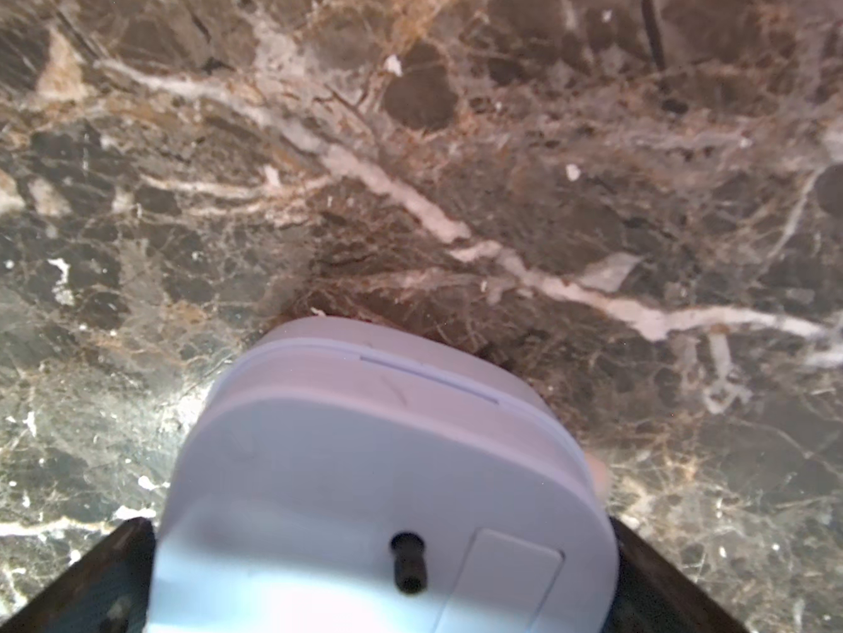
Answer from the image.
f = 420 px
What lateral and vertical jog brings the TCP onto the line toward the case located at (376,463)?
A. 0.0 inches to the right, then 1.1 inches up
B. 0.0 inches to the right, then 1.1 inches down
A
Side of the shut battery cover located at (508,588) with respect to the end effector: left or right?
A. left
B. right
B
